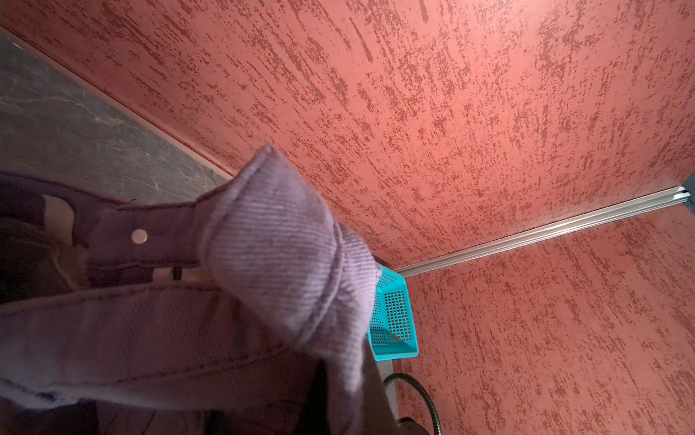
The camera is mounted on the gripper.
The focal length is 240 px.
Operator: Of the two, point (367, 104) and point (369, 36), which one is farther back?
Robot: point (367, 104)
Operator: Which one's nearer, point (287, 22) or point (135, 118)?
Robot: point (287, 22)
Operator: Checking: how far is point (382, 55) from point (172, 194)? I need it in cm. Digits only.
Robot: 41.9
Operator: Say the depth of point (172, 194). I need it in cm. Digits only.
Robot: 43.6
Operator: Please report the distance between the lens and point (382, 55). I need it in cm. Digits only.
Robot: 37.4
Operator: Does point (610, 272) fall at a range of less than 200 centimeters from the camera?
Robot: Yes.
